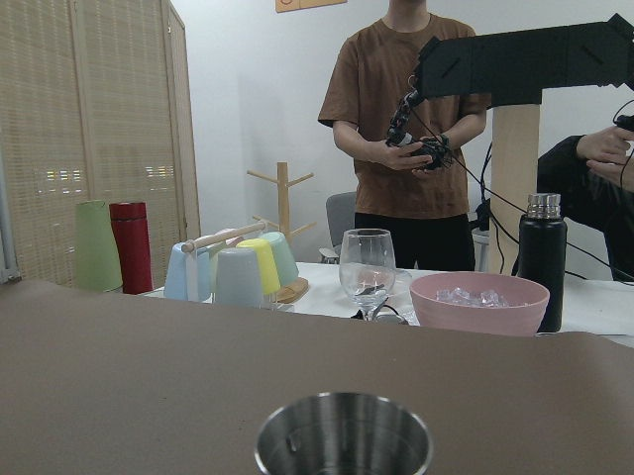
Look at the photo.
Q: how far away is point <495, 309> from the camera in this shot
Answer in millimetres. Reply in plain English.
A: Along the camera's viewing axis, point <495, 309> is 593 millimetres out.
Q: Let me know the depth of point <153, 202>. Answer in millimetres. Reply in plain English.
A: The camera is separated from point <153, 202> by 1822 millimetres.
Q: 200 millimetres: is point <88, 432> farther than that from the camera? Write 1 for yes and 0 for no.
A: 1
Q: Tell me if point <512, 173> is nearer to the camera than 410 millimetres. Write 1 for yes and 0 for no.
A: 0
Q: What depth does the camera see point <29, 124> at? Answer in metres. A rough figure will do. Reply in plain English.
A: The z-distance from the camera to point <29, 124> is 1.29 metres.
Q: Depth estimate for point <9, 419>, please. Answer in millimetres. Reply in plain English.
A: In this image, the depth of point <9, 419> is roughly 352 millimetres.
